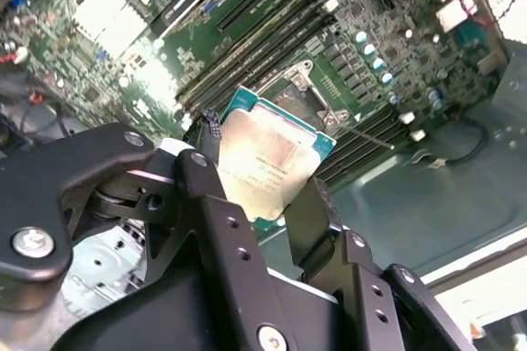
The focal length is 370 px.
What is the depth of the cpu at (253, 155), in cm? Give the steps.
Physical span ≈ 4.2 cm
Endpoints: (221, 134), (302, 188)
Span in pixels = √((302 − 221)² + (188 − 134)²) = 97 px
Distance from the camera = focal length × physical span / span in pixels = 370 × 4.2 / 97 = 16.0 cm
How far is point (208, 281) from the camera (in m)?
0.08
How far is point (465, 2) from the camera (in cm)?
24.8
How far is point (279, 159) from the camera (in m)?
0.15
